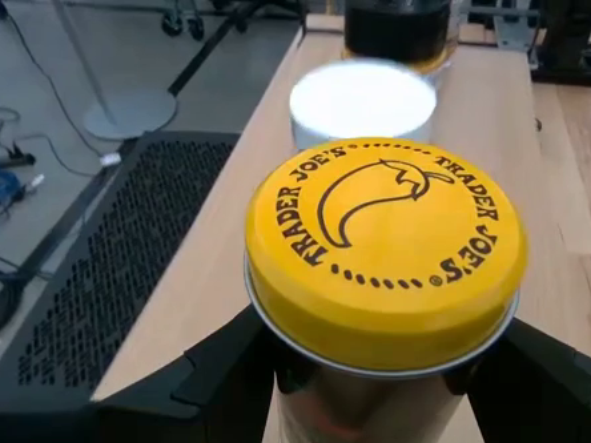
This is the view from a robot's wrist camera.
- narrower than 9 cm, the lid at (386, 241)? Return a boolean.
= True
